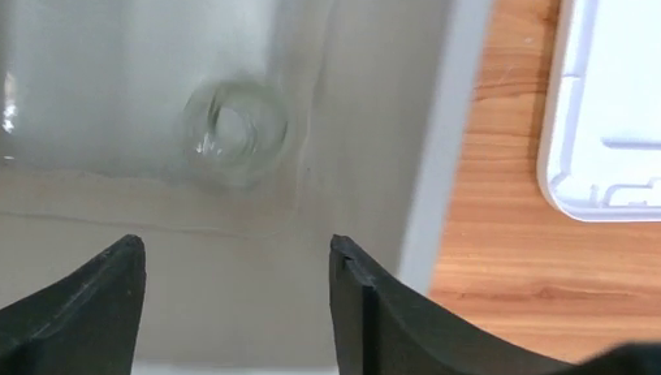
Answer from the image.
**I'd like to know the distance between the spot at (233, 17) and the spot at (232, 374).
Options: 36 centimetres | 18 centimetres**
18 centimetres

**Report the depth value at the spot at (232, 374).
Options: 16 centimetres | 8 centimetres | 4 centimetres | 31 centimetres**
16 centimetres

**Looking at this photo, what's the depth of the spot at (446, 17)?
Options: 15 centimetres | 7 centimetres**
15 centimetres

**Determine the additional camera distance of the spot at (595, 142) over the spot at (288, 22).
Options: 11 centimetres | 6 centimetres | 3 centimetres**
6 centimetres

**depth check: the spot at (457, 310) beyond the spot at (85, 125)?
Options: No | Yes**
Yes

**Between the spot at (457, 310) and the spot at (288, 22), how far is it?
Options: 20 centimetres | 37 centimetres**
20 centimetres

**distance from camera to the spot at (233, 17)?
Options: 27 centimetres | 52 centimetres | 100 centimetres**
27 centimetres

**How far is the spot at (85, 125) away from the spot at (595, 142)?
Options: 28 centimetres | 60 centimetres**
28 centimetres

